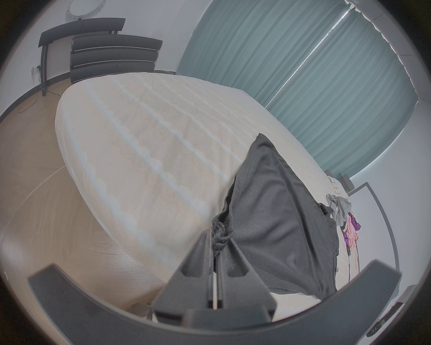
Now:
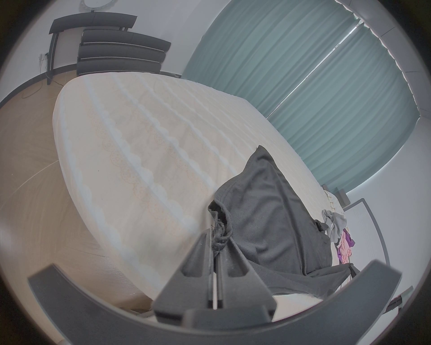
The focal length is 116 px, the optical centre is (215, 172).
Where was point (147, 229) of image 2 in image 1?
[161, 213]
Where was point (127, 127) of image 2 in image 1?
[133, 123]
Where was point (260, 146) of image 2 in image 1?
[260, 134]
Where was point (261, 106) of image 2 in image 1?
[258, 96]
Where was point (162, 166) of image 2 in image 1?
[170, 156]
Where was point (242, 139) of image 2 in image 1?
[242, 128]
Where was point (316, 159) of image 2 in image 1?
[317, 146]
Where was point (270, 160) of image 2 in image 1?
[271, 146]
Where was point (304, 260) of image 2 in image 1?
[310, 241]
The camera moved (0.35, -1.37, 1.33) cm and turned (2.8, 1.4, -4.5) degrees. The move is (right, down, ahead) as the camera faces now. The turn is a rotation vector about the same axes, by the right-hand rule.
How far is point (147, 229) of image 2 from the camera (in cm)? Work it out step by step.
In image 1: (161, 213)
Lens distortion: too large to triangulate
Estimated depth: about 10.9 cm
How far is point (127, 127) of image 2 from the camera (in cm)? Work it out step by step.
In image 1: (133, 123)
Lens distortion: too large to triangulate
Estimated depth: about 15.7 cm
